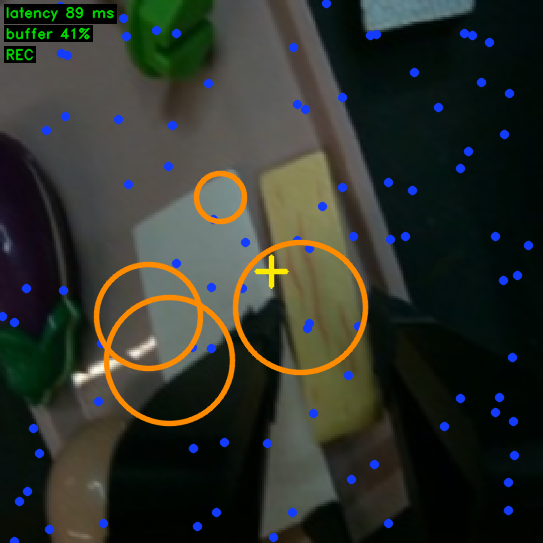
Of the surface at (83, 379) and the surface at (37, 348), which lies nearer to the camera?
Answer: The surface at (37, 348) is closest.
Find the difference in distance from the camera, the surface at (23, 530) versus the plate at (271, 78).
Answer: The gap is 2.8 centimetres.
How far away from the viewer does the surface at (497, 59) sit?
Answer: The depth is 15.6 centimetres.
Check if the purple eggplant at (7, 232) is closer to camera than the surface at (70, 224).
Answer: Yes
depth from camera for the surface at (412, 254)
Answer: Depth: 16.4 centimetres.
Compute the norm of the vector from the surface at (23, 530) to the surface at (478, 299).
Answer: 20.5 centimetres or so.
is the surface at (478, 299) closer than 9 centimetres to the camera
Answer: No
